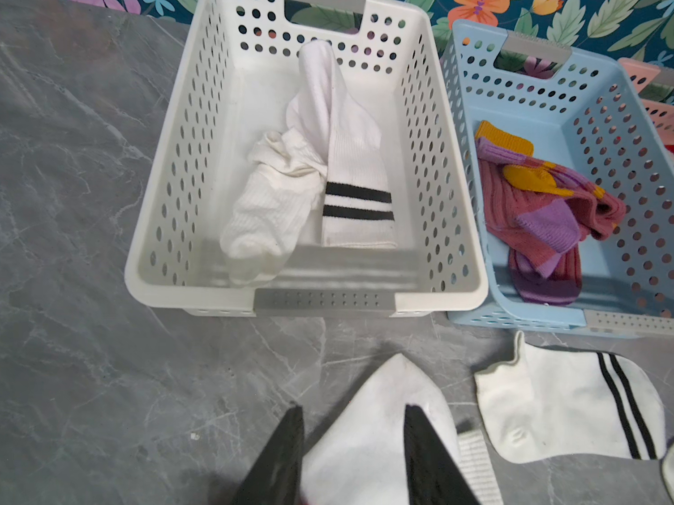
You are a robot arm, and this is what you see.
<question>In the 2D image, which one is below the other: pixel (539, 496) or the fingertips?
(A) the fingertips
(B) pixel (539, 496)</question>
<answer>B</answer>
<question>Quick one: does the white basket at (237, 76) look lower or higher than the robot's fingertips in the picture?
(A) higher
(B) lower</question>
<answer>A</answer>
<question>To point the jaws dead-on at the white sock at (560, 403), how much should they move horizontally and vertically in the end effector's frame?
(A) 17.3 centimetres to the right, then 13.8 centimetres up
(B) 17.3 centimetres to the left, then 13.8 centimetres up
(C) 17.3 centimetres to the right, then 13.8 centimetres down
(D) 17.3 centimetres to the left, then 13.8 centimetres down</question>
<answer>C</answer>
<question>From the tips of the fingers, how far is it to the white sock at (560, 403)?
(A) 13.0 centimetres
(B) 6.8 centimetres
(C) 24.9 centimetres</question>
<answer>C</answer>
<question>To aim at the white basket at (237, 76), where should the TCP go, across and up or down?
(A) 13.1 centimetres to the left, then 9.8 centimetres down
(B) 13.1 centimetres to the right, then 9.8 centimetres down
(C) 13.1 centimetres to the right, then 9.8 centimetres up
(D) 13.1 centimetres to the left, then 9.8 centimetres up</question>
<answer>D</answer>
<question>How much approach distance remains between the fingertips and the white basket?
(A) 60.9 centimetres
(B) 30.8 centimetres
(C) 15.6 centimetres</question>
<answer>B</answer>
